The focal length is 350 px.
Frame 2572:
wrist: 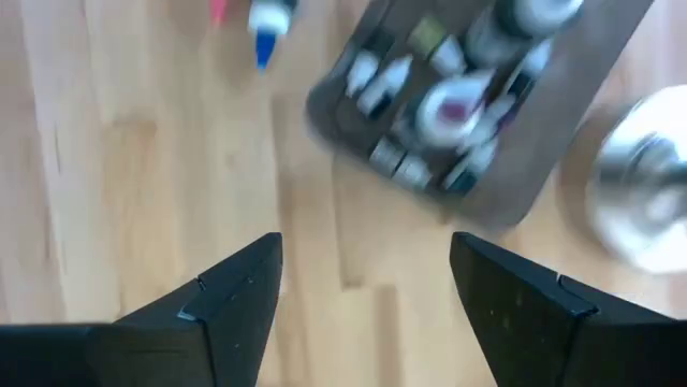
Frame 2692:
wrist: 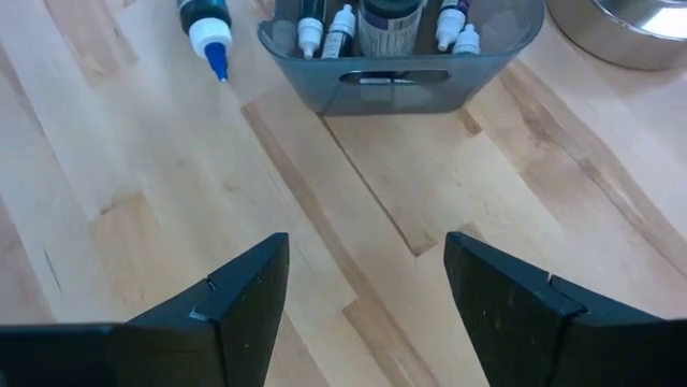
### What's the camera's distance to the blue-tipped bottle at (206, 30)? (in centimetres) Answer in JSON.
{"estimate_cm": 23.3}

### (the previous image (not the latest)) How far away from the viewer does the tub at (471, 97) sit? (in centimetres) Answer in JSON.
{"estimate_cm": 25.0}

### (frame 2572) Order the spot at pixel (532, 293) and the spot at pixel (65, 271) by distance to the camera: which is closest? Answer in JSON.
{"estimate": "spot at pixel (532, 293)"}

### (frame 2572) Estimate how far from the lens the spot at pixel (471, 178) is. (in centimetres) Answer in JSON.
{"estimate_cm": 25.5}

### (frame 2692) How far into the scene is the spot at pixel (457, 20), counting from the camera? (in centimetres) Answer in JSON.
{"estimate_cm": 23.2}

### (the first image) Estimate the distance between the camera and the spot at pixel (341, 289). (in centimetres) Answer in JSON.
{"estimate_cm": 27.9}

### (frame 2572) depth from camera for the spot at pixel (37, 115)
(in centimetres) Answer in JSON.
{"estimate_cm": 26.2}

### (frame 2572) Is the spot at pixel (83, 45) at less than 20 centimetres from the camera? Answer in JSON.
{"estimate": false}

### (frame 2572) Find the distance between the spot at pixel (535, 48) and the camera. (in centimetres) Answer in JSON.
{"estimate_cm": 25.0}

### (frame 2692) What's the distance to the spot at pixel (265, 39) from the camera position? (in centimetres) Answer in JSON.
{"estimate_cm": 17.4}

